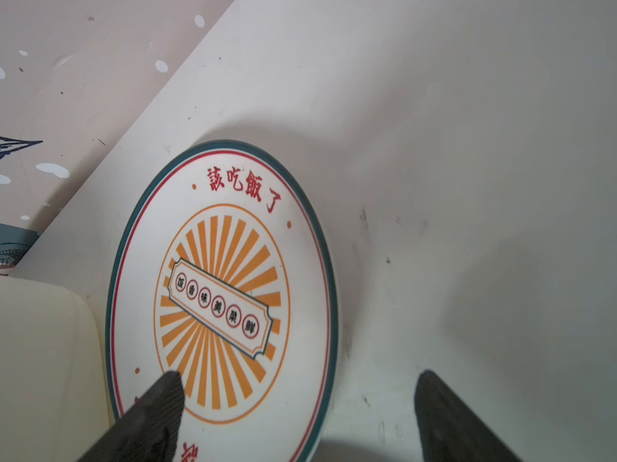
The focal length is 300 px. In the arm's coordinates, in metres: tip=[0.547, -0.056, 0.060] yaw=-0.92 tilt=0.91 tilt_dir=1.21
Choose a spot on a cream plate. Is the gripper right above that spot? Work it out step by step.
Cream plate: at (222, 311)
Spot straight below the gripper: (340, 371)
Gap right in the picture ≈ -0.076 m
Gap up in the picture ≈ 0.020 m
Picture right, in the arm's axes = (cos(yaw), sin(yaw)) = (cos(-0.92), sin(-0.92)) = (0.606, -0.796)
Picture up, in the arm's axes = (-sin(yaw), cos(yaw)) = (0.796, 0.606)
Move = gap right * picture right + gap up * picture up = -0.076 * (0.606, -0.796) + 0.020 * (0.796, 0.606) = (-0.030, 0.073) m
New position = tip + move = (0.547, -0.056) + (-0.030, 0.073) = (0.517, 0.017) m
Distance to move = sqrt((-0.030)^2 + 0.073^2) = 0.079 m
Lined up (within 0.02 m)? 0.079 >= 0.02, so no
